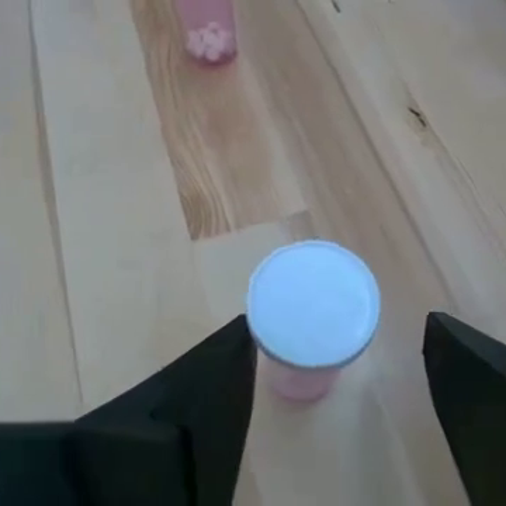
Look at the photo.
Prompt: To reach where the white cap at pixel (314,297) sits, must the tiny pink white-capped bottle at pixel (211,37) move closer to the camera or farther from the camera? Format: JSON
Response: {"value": "closer"}

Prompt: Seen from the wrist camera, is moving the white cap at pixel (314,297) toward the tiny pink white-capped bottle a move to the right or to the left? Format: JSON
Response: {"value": "left"}

